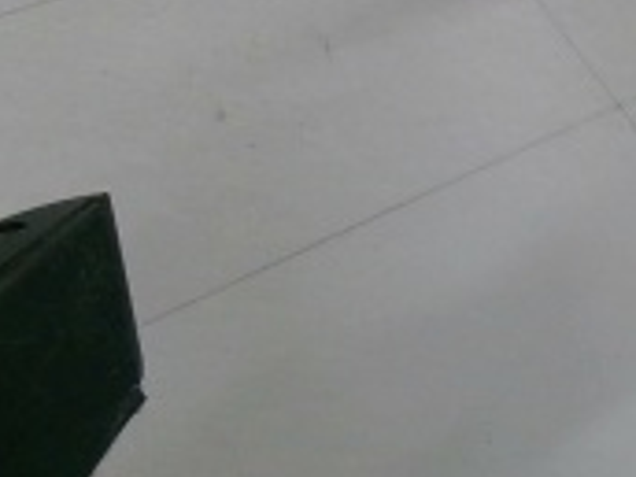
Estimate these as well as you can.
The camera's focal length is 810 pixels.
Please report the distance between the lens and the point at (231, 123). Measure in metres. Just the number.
0.207
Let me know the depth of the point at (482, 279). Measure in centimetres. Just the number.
18.5
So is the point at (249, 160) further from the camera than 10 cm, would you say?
yes
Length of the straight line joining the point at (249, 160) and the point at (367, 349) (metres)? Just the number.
0.056
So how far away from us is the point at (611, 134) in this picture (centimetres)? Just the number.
20.3
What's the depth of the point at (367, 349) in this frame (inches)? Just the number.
7.0
